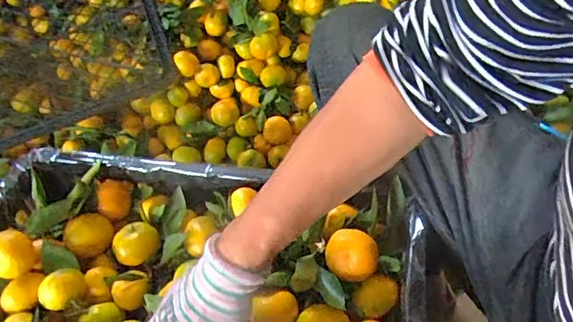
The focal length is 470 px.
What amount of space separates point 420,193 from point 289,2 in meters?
0.62

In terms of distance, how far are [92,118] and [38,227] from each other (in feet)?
1.31

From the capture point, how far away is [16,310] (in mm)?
490

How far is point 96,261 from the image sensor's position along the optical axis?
576 mm

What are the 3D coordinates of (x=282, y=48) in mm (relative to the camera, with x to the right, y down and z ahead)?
(-8, -229, 963)

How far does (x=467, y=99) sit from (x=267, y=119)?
59.0 cm

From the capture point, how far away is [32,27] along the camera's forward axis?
0.99 m

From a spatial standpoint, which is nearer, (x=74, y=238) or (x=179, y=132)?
(x=74, y=238)

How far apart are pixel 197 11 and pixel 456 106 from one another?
74.1cm

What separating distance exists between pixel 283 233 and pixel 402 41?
16.1 cm

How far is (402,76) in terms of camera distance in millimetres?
331

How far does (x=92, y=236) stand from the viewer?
55.1 cm

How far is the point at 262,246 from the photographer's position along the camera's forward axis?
34.7 cm

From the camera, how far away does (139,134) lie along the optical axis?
3.062 feet

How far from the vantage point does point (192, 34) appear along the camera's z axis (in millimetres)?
956

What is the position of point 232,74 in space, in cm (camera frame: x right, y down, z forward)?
(-11.2, -17.9, 97.5)

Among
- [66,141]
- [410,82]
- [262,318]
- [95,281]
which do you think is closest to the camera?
[410,82]

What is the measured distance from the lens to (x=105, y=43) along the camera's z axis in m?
0.92

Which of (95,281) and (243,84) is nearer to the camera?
(95,281)

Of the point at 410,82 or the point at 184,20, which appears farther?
the point at 184,20

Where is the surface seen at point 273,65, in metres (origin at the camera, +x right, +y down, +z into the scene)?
(-0.027, -0.193, 0.956)

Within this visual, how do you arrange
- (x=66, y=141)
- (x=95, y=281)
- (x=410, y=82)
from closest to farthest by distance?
(x=410, y=82)
(x=95, y=281)
(x=66, y=141)

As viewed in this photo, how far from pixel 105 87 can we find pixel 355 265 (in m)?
0.67
